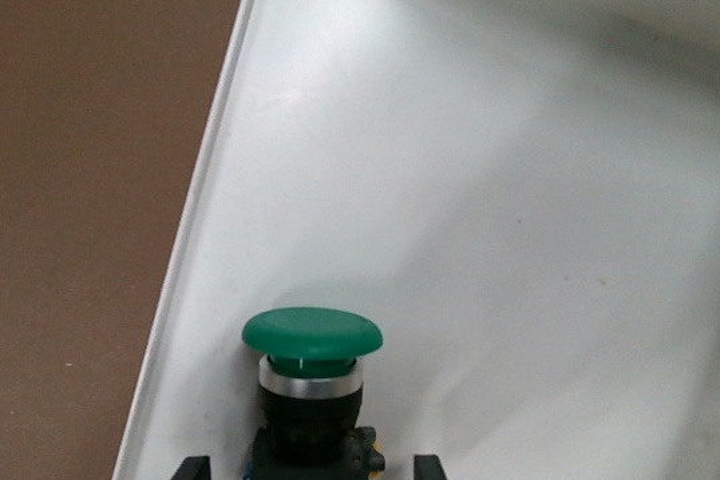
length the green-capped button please 3.6 cm.
